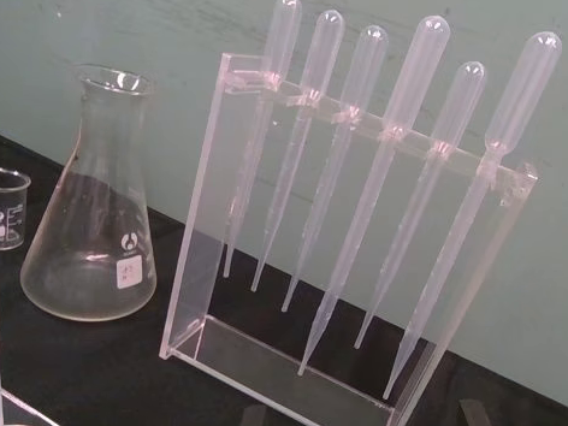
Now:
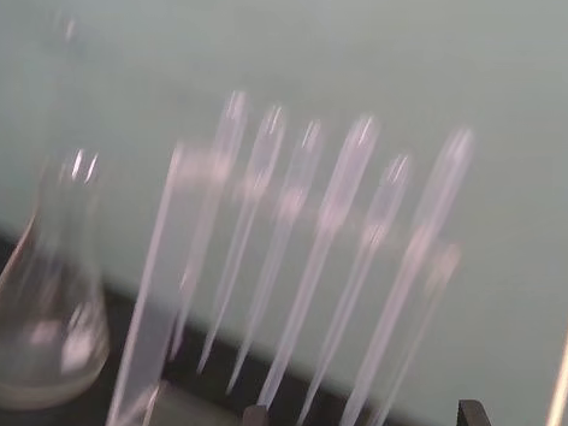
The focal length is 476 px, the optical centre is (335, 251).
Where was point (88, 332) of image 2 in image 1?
[139, 257]
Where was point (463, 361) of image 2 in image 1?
[514, 302]
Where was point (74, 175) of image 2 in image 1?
[117, 93]
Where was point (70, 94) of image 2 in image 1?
[111, 22]
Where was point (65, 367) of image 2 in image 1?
[118, 292]
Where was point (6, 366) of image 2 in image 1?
[62, 289]
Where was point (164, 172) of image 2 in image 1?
[207, 104]
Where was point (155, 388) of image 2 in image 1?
[205, 314]
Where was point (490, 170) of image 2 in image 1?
[555, 97]
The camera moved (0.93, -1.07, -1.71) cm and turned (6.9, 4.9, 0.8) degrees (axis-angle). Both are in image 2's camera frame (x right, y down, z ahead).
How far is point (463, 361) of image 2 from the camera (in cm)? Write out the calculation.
Same point in image 1: (514, 302)
Lens distortion: small
Without the rotation = (514, 302) rotated by (-6.9, -4.9, -0.8) degrees = (473, 357)
Parallax in x = 473 - 463 = 10 px
Pixels from centre = 473 - 335 = 138 px
Depth = (focal length · move right - pixels from centre · move ahead) / parallax = (476 · 0.93 - 138 · (-1.71)) / 10 = (442.68 - (-235.98)) / 10 = 678.66 / 10 = 67.9 cm
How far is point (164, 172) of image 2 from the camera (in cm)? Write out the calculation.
Same point in image 1: (207, 104)
Lens distortion: small
Without the rotation = (207, 104) rotated by (-6.9, -4.9, -0.8) degrees = (165, 164)
Parallax in y = 164 - 172 = -8 px, too small to triangulate
Depth by eye ≈ 73.0 cm
